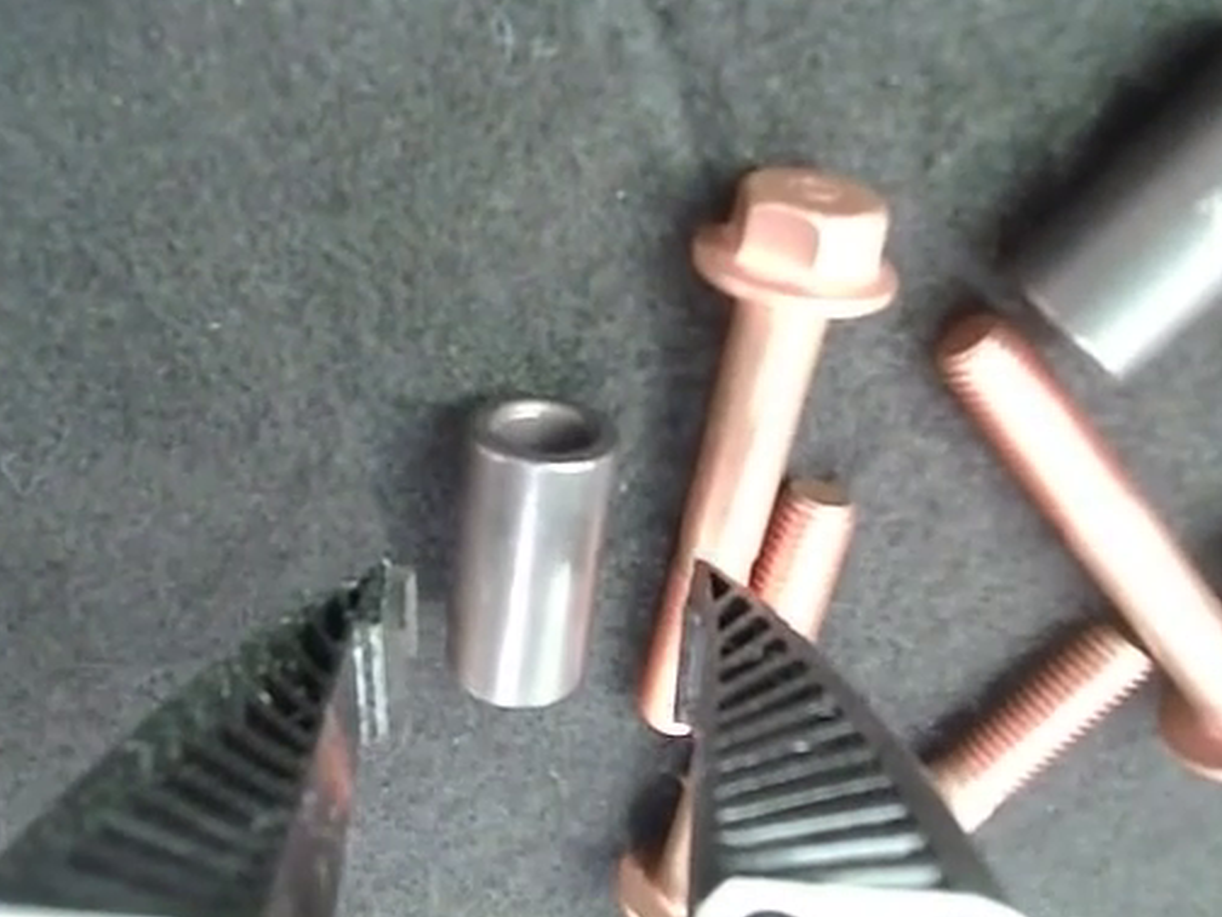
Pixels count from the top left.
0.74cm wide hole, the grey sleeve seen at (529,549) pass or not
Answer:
No
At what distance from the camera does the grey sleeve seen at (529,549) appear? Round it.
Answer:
Roughly 13cm.
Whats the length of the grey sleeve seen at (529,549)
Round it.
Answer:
It comes to about 4cm.
